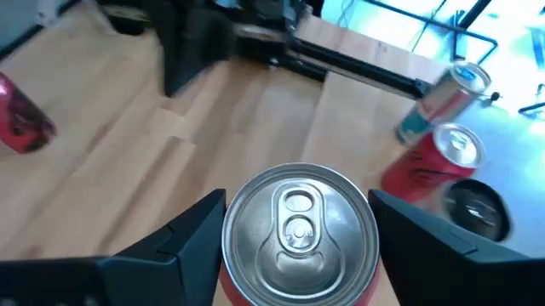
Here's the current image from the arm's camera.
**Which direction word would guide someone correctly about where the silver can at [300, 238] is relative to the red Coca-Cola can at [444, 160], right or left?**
left

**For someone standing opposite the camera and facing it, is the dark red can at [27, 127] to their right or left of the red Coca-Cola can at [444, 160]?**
right

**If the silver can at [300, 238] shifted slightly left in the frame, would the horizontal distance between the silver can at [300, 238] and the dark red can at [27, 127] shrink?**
yes

